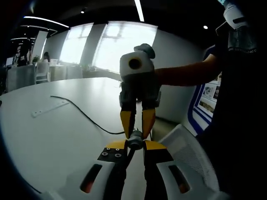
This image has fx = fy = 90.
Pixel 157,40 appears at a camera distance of 2037 mm.
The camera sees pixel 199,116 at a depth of 1496 mm.
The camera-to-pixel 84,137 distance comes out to 299 mm.
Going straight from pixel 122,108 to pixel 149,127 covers 63 mm.
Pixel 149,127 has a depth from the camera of 131 mm.
